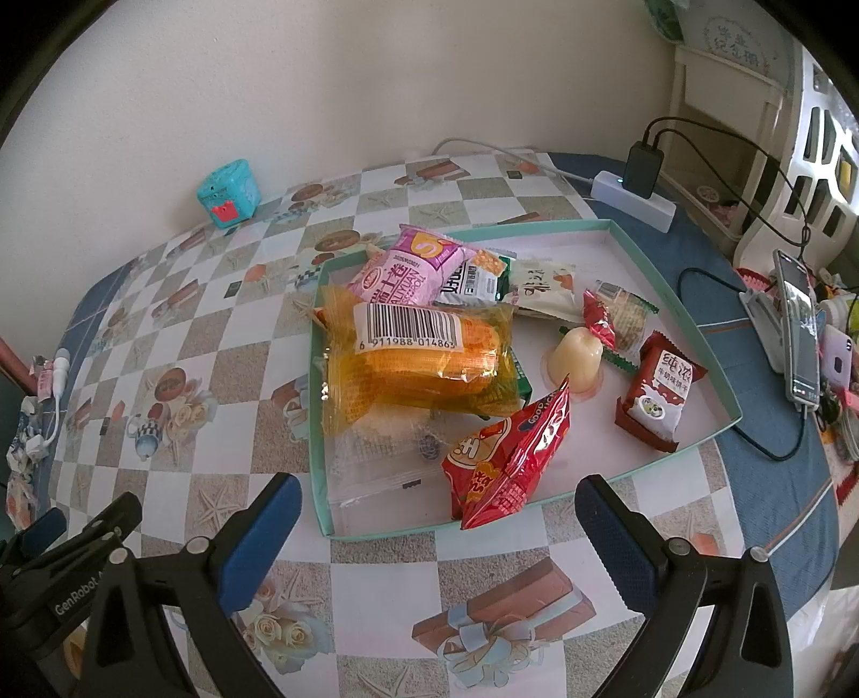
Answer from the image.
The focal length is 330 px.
Which is the closer of the two, the pink pack near (407, 275) or the dark red wafer pack near (493, 469)?
Answer:
The dark red wafer pack
What would the dark red wafer pack near (493, 469) measure tip to tip, in inches? Round it.
Answer:
2 inches
